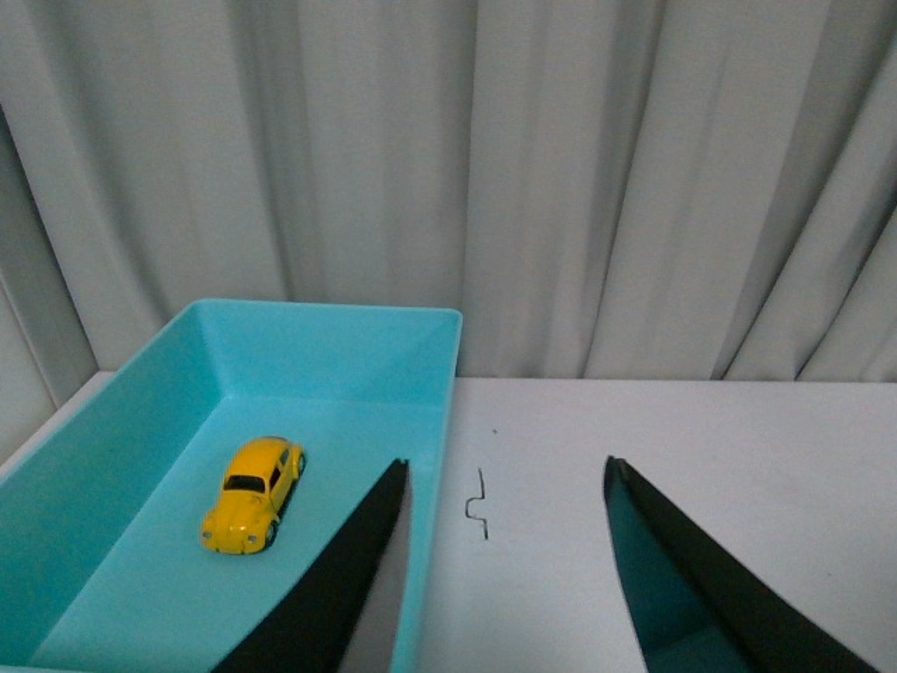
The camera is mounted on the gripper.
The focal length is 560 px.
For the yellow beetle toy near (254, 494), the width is 5 centimetres.
